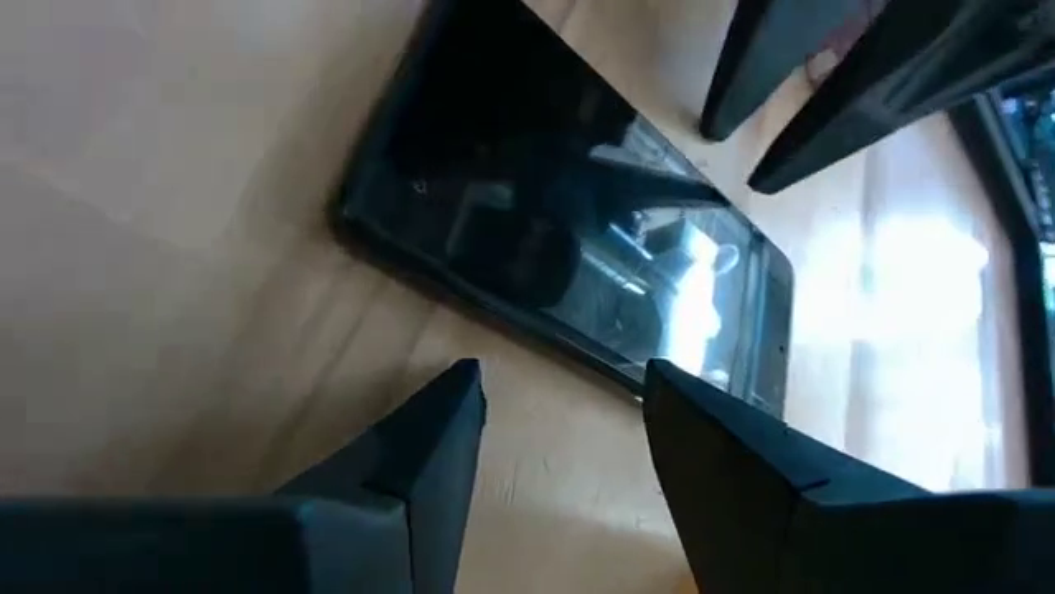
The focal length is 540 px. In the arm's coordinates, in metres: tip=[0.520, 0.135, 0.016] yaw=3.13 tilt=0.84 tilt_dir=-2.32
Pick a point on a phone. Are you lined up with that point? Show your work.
Phone: at (561, 281)
Where the gripper would land if it went straight down: (545, 389)
Error right in the picture: about -0.001 m
Error up in the picture: about 0.023 m
Picture right, in the arm's axes = (cos(yaw), sin(yaw)) = (cos(3.13), sin(3.13)) = (-1.000, 0.012)
Picture up, in the arm's axes = (-sin(yaw), cos(yaw)) = (-0.012, -1.000)
Move = error right * picture right + error up * picture up = -0.001 * (-1.000, 0.012) + 0.023 * (-0.012, -1.000) = (0.001, -0.023) m
New position = tip + move = (0.520, 0.135) + (0.001, -0.023) = (0.521, 0.112) m
Distance to move = sqrt(0.001^2 + (-0.023)^2) = 0.023 m
Lined up (within 0.02 m)? 0.023 >= 0.02, so no
